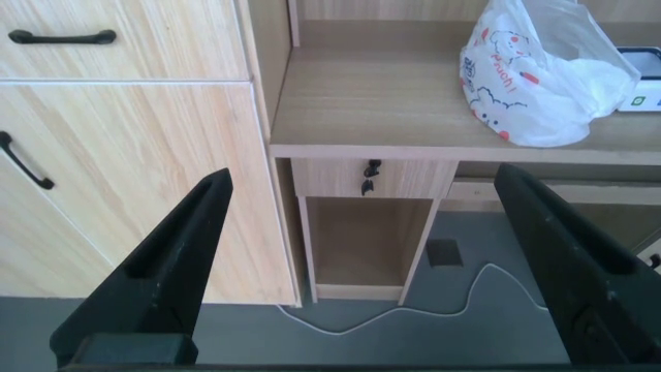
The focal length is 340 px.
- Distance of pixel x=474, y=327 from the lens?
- Approximately 963 millimetres.
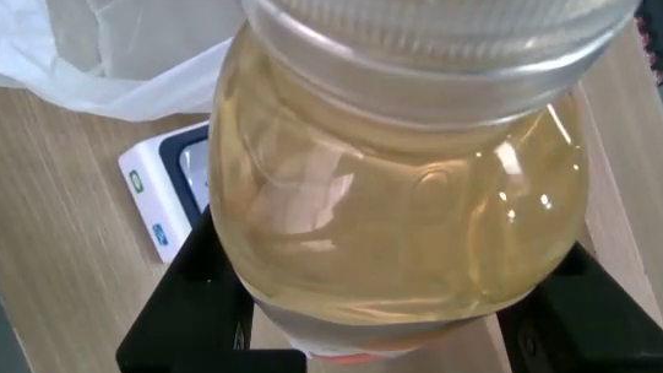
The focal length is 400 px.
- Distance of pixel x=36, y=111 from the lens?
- Approximately 273 millimetres.
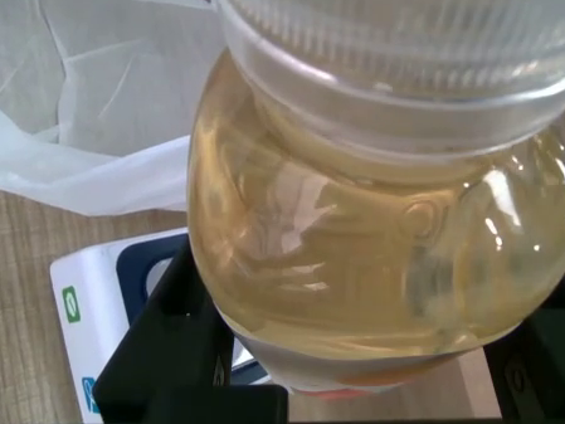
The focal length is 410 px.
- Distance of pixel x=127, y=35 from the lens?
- Approximately 286 millimetres.
